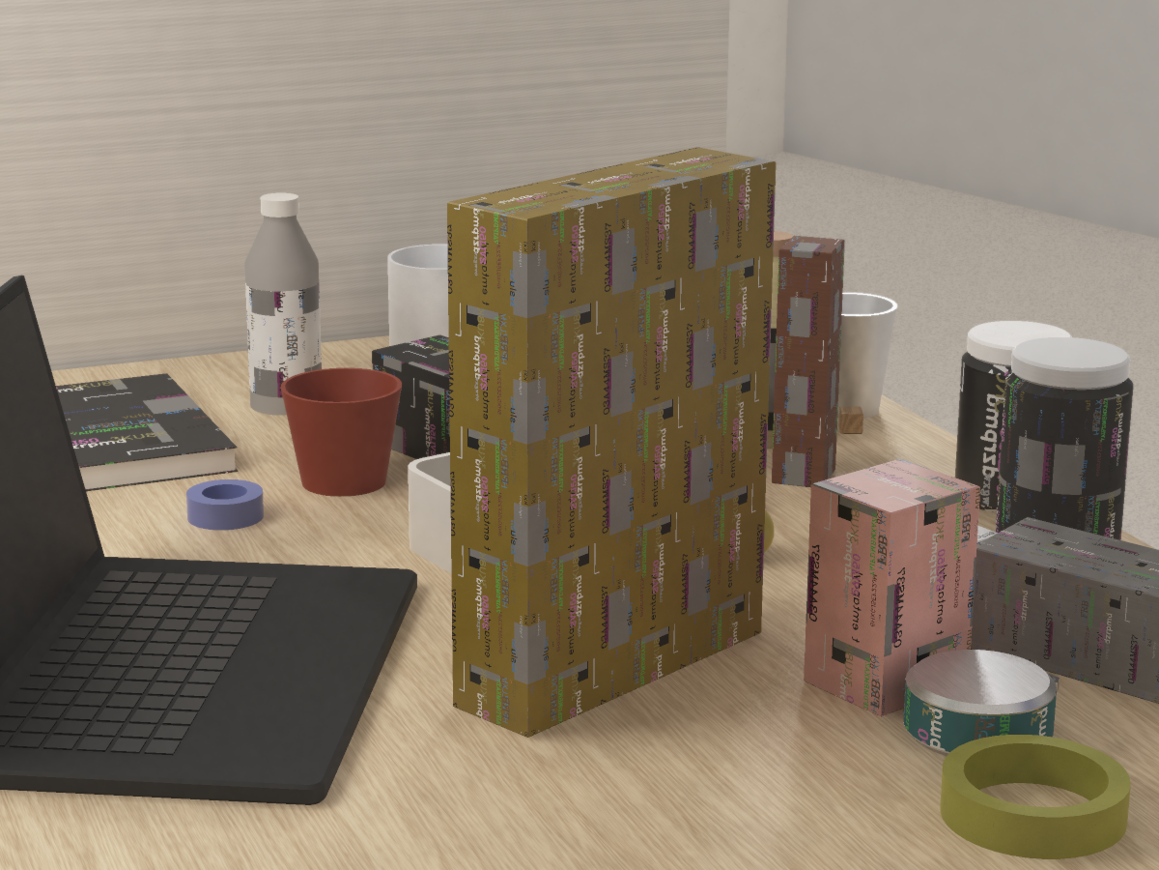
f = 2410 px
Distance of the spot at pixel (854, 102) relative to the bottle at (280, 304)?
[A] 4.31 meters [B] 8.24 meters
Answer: A
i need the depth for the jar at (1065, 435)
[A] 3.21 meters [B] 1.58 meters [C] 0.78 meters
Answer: B
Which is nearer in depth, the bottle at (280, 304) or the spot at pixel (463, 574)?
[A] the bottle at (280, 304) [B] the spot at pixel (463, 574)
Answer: B
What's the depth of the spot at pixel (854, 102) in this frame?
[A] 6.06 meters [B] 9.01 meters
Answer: A
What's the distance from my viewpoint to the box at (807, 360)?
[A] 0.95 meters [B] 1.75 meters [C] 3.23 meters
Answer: B
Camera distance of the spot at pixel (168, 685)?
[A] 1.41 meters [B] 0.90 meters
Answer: A
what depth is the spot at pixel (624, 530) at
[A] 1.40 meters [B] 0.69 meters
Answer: A
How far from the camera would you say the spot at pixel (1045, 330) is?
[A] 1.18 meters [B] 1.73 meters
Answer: B
